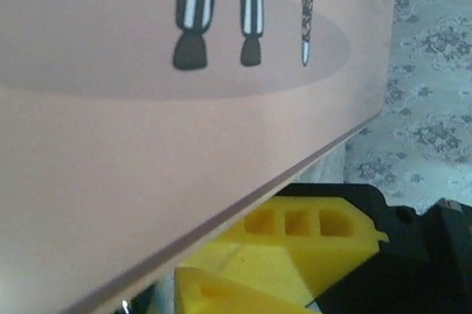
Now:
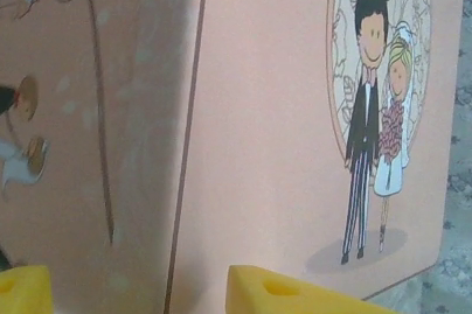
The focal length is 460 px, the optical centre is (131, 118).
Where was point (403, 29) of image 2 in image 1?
out of view
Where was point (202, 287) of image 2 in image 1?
moved
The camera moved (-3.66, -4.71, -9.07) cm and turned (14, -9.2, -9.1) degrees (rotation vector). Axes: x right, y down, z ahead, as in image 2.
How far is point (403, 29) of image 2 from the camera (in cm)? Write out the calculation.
In image 1: out of view, so can't triangulate
Estimated depth ≈ 17.5 cm
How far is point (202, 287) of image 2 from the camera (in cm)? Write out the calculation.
In image 1: it moved, so can't triangulate
Estimated depth ≈ 9.3 cm
